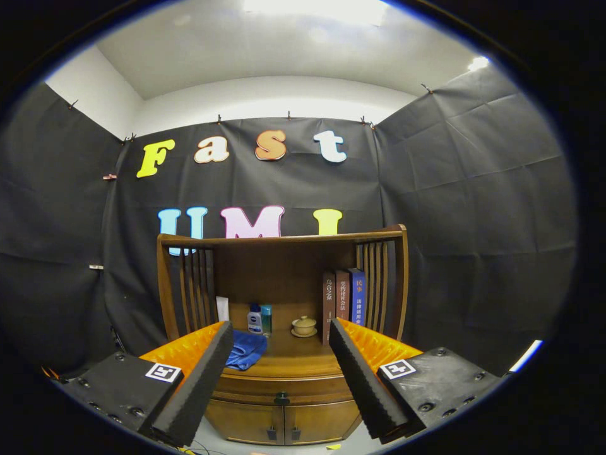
lens-to-crumpled blue cloth at (246, 349) distance: 42.0 centimeters
lens-to-lidded beige ceramic cup at (304, 326) distance: 59.5 centimeters
lens-to-small white-and-blue bottle at (254, 318) distance: 63.2 centimeters
lens-to-brown wooden cabinet at (282, 379) distance: 34.8 centimeters
lens-to-point at (305, 91) distance: 147.1 centimeters
lens-to-point at (276, 205) distance: 110.4 centimeters
the point at (201, 260) or the point at (279, 170) farther away: the point at (279, 170)
distance the lidded beige ceramic cup at (304, 326) to the point at (201, 260): 42.2 centimeters
